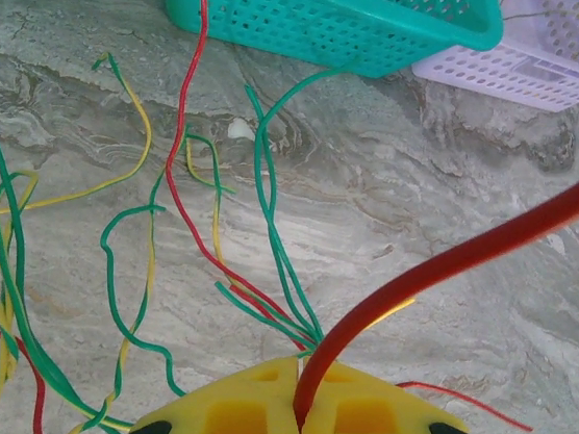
the point at (471, 181) depth from viewpoint:
403 millimeters.
camera-to-point at (86, 96) distance:
264 millimeters.
depth to the point at (28, 247):
226 millimeters.
spatial distance the point at (140, 64) to the point at (302, 78):
130 millimeters.
further back: the point at (546, 142) or the point at (140, 64):
The point at (546, 142).
the point at (302, 78) depth value:
346 millimeters.
